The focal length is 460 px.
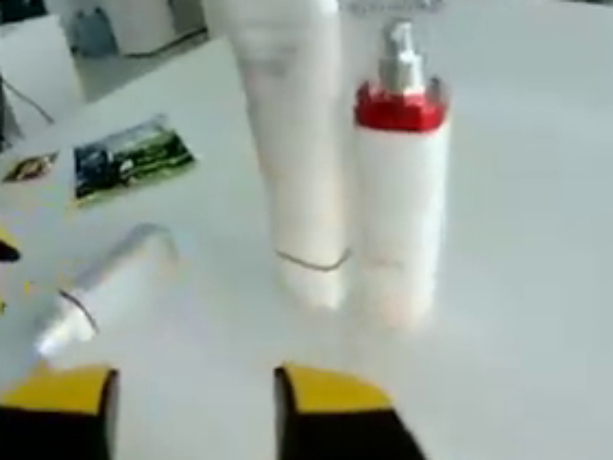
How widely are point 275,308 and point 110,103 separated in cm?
47.6

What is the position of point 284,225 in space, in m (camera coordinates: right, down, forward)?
(-0.011, -0.002, 0.239)

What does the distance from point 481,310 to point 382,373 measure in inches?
2.81

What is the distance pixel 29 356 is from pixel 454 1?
979 mm

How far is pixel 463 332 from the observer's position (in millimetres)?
245

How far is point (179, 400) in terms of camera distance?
0.738 feet

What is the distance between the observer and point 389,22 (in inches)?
6.31

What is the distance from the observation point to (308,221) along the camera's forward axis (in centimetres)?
22.8

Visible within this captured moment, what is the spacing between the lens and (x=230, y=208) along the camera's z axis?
14.18 inches

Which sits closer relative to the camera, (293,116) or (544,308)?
(293,116)

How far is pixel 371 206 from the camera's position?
20.3 cm

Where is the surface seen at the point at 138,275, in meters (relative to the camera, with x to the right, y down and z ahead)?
(-0.106, 0.031, 0.281)

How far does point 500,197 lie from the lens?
33.6 centimetres

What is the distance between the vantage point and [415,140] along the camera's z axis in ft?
0.57

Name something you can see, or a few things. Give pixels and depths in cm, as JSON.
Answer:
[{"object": "smaller white bottle", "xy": [103, 291], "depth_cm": 25.8}]

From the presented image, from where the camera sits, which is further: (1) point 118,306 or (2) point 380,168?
(1) point 118,306

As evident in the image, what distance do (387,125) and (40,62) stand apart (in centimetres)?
207.1

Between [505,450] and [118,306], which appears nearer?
[505,450]
